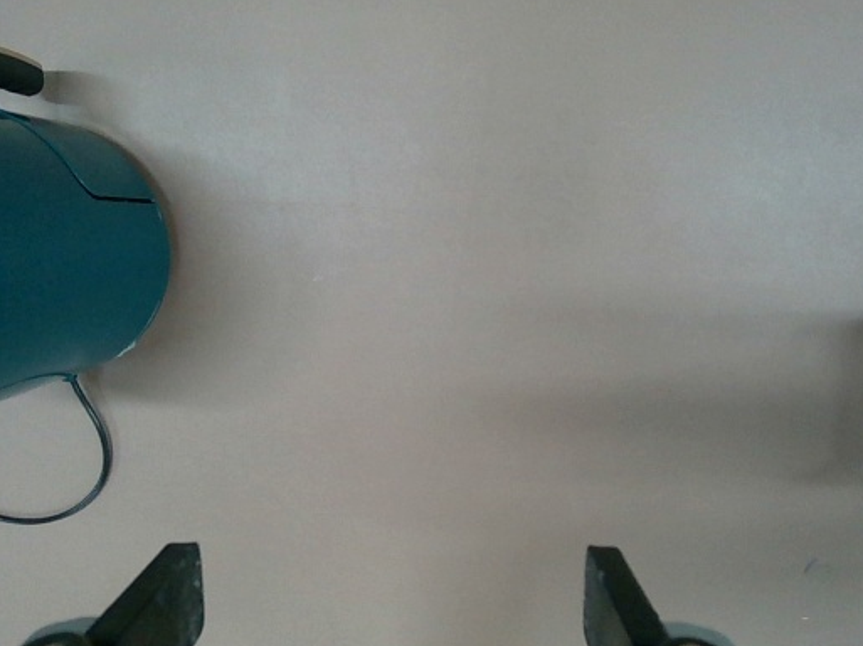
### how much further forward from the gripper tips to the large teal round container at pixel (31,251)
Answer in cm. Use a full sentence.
The remaining forward travel before the fingers are even with the large teal round container at pixel (31,251) is 26.0 cm.

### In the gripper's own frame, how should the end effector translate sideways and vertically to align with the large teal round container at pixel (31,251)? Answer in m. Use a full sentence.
It's 0.249 m to the left and 0.098 m up in the gripper's frame.

